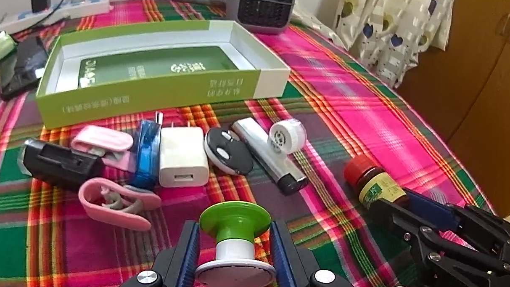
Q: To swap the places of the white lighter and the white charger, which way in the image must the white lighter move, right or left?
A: left
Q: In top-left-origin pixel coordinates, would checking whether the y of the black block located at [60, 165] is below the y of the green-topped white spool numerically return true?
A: yes
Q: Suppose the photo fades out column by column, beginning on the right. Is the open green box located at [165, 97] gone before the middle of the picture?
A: no
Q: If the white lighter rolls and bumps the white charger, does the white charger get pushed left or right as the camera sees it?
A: left
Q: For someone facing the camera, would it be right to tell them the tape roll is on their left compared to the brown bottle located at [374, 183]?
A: no
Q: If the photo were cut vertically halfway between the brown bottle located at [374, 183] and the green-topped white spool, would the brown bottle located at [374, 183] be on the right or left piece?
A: right
